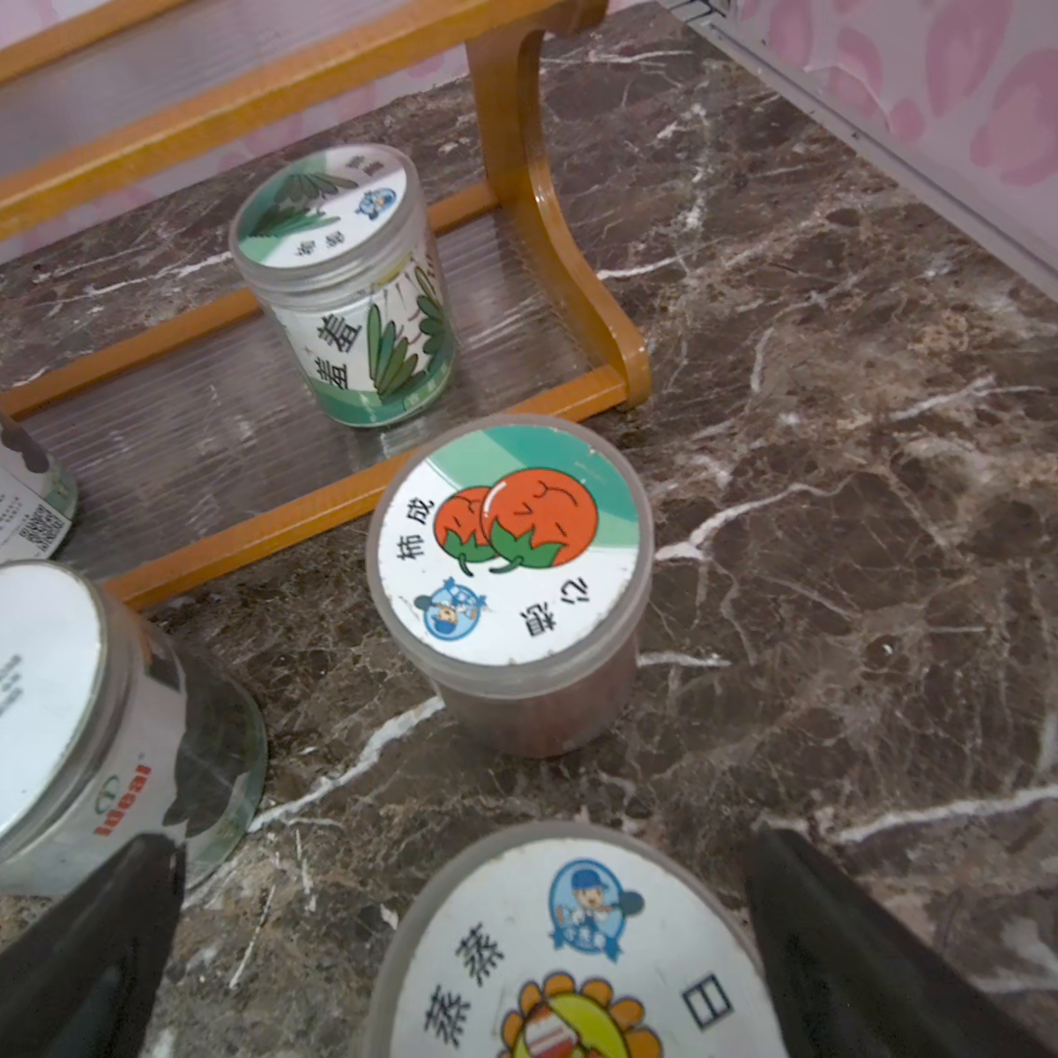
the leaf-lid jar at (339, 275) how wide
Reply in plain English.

3.0 inches wide.

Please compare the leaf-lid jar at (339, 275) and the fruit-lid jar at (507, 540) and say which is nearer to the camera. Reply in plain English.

The fruit-lid jar is the nearer one.

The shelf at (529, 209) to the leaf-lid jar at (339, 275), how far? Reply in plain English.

Looks like 5.3 inches.

